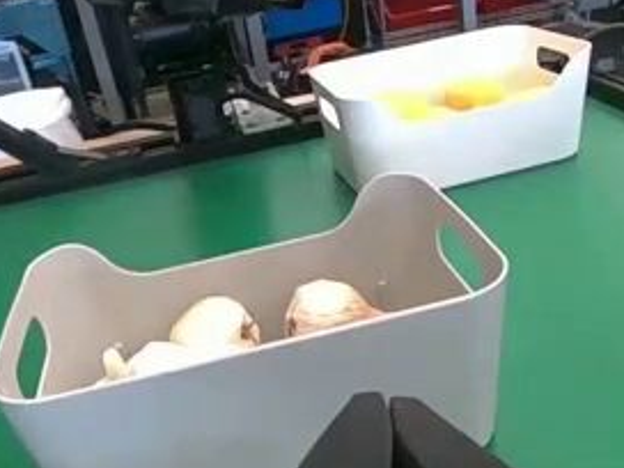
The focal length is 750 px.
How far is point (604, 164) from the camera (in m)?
0.56
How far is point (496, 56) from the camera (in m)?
0.66
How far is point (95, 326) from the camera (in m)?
0.38
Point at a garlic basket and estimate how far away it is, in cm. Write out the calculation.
Position in the image: (251, 372)
Edges: (6, 416), (504, 308)
Size in the image = sqrt((504 - 6)**2 + (416 - 308)**2) = 510 px
True size ~ 17.6 cm
Depth = focal length * true size / size in the image = 750 * 17.6 / 510 = 25.9 cm
